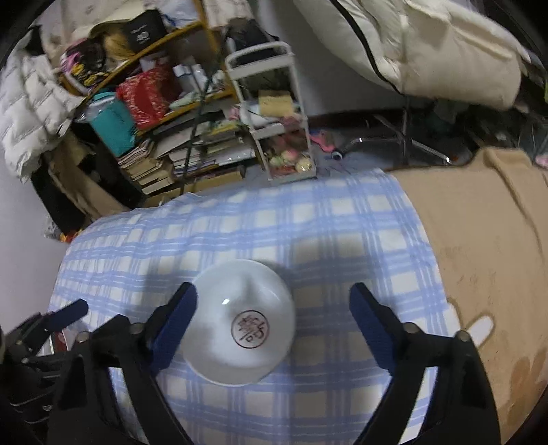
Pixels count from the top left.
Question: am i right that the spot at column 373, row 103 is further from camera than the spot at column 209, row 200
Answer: yes

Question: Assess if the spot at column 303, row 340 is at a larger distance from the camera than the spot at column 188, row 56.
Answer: no

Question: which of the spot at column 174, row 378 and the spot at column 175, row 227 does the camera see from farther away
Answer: spot at column 175, row 227

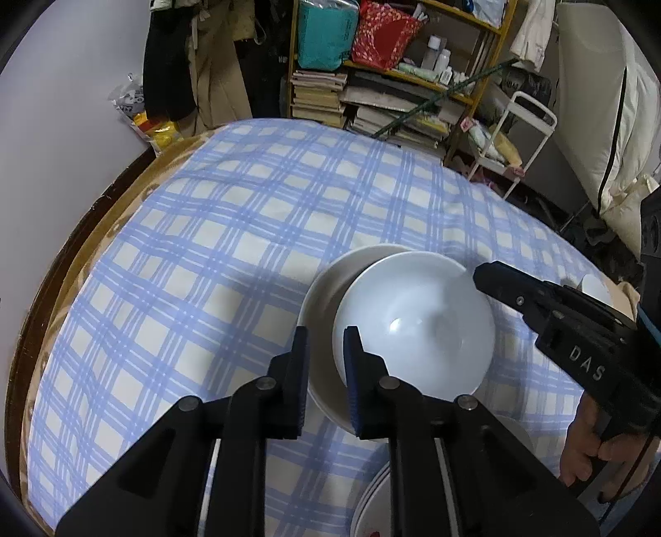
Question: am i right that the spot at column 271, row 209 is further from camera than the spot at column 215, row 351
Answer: yes

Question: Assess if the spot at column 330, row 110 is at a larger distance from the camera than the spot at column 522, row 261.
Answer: yes

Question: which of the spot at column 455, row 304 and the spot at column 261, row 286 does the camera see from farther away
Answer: spot at column 261, row 286

